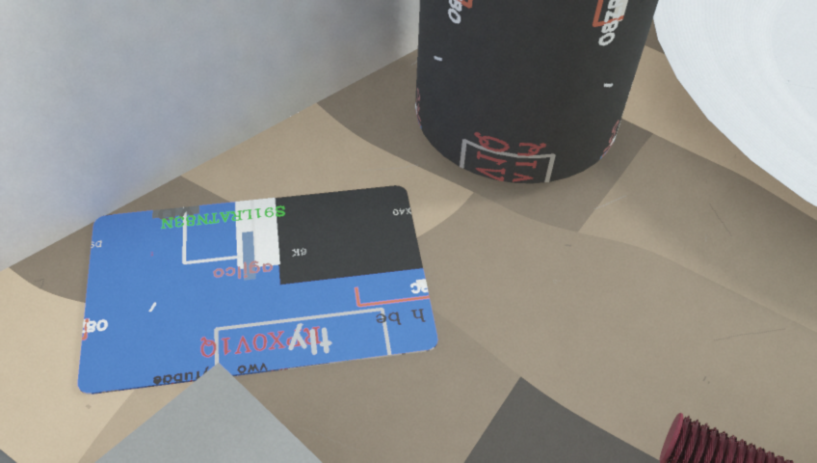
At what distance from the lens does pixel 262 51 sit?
8.83 inches

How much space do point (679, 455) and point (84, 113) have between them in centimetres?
15.7

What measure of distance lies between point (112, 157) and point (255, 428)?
0.095 meters

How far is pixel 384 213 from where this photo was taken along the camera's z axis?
22.5cm

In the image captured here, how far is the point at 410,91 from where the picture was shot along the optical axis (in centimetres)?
25.7

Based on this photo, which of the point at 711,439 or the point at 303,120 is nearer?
the point at 711,439

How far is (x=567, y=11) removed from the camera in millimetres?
181

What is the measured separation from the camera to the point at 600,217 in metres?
0.227

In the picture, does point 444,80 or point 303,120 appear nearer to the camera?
point 444,80

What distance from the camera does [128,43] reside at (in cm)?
19.4

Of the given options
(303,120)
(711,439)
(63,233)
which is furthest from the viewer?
(303,120)

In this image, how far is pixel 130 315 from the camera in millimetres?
203

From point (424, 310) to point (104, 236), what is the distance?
0.088 m

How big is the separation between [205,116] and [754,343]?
0.512 ft

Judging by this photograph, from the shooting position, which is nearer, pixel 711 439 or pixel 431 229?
pixel 711 439

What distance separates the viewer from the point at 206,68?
21.4 cm

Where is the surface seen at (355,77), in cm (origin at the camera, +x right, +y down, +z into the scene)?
(-1.7, -4.9, 25.8)

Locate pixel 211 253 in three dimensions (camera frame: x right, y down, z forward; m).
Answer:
(-0.052, 0.006, 0.215)

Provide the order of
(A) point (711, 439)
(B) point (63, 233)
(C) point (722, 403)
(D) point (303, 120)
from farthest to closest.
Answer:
(D) point (303, 120) → (B) point (63, 233) → (C) point (722, 403) → (A) point (711, 439)

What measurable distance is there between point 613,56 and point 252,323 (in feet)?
0.360

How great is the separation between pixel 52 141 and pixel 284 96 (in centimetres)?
6.9

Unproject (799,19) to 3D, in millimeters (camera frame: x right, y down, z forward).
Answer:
(134, -72, 279)

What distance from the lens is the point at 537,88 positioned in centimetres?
19.9
